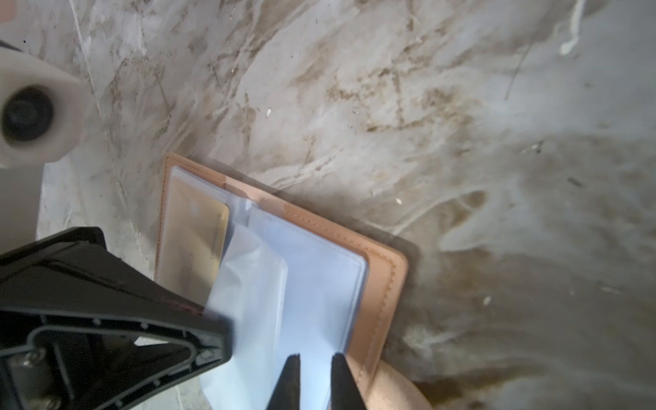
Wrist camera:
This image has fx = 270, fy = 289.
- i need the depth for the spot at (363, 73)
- 0.107 m
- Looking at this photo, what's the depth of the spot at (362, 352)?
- 0.098 m
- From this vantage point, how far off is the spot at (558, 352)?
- 0.077 m
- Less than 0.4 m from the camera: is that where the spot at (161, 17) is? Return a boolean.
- True
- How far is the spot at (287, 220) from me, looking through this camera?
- 0.118 m
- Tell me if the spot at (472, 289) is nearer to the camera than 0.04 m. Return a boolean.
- False
